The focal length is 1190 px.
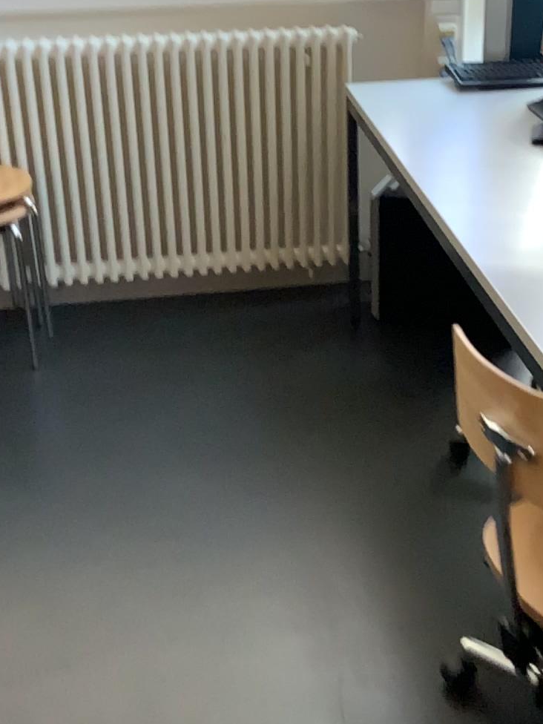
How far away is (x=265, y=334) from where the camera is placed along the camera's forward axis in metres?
3.52

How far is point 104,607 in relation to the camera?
95.9 inches

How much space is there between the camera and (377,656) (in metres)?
2.27

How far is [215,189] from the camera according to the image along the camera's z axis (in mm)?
3646

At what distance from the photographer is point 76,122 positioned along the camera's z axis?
137 inches

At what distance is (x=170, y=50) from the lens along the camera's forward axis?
134 inches

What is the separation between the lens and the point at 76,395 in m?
3.21

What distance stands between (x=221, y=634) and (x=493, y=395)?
945mm

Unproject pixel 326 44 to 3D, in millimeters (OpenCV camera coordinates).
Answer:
(163, -939, 3461)

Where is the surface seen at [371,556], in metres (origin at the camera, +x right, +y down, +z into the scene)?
(0.21, 0.41, 2.54)

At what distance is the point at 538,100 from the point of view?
296cm

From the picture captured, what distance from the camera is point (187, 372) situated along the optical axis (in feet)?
10.8

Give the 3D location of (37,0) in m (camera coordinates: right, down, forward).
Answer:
(-0.67, -1.03, 3.35)
